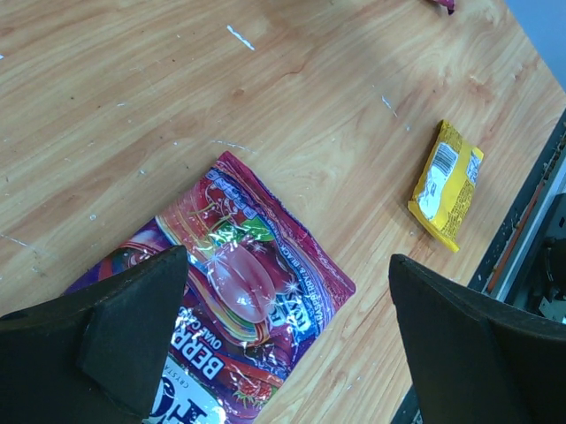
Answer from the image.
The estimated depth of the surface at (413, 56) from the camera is 35.1 cm.
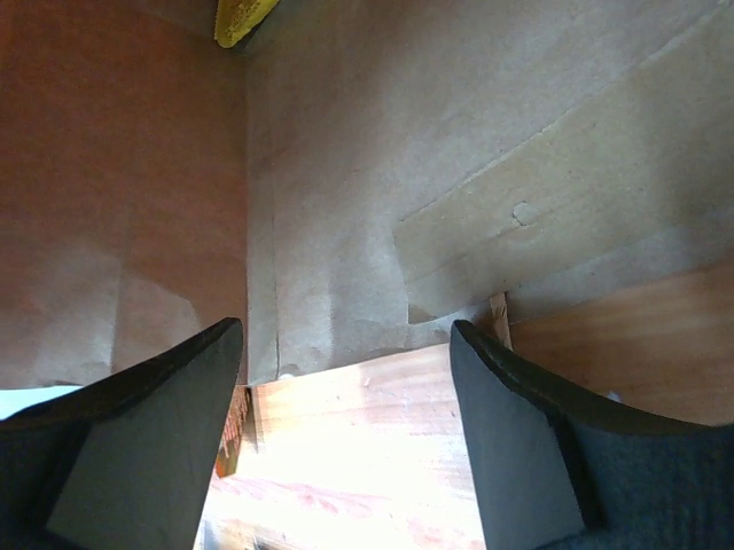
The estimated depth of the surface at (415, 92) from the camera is 16.9 cm.
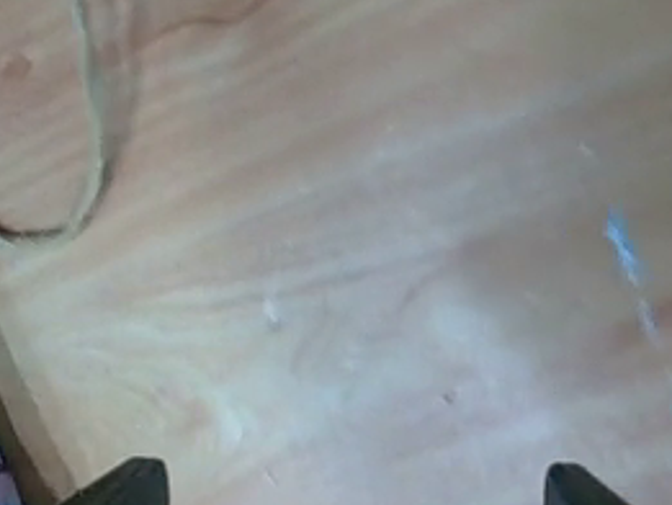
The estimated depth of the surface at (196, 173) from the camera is 22.3 cm.
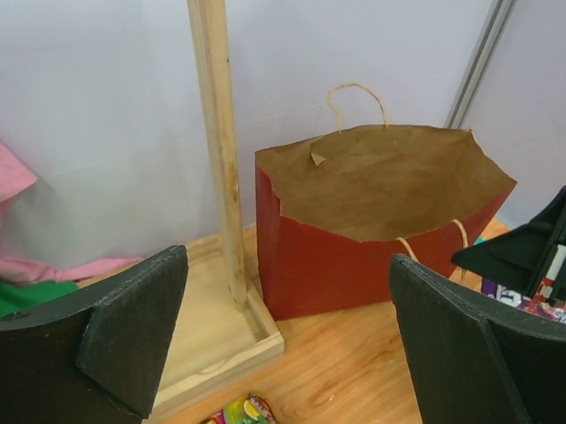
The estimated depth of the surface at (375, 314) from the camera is 57.7 cm.
